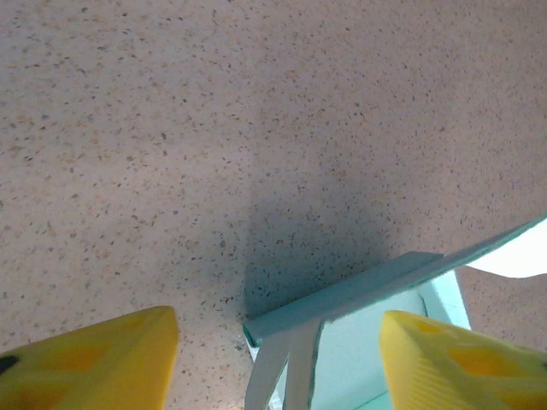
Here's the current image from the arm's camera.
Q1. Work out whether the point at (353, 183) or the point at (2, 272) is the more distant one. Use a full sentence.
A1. Checking the point at (353, 183) against the point at (2, 272), the farther from the camera turns out to be the point at (353, 183).

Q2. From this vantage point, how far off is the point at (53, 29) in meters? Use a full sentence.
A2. The estimated depth of the point at (53, 29) from the camera is 0.201m.

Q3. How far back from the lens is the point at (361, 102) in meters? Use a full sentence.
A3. Along the camera's viewing axis, the point at (361, 102) is 0.298m out.

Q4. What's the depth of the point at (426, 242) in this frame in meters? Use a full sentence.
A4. The distance between the lens and the point at (426, 242) is 0.317m.

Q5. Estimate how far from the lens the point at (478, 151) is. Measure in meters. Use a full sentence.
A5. Relative to the camera, the point at (478, 151) sits at a depth of 0.361m.

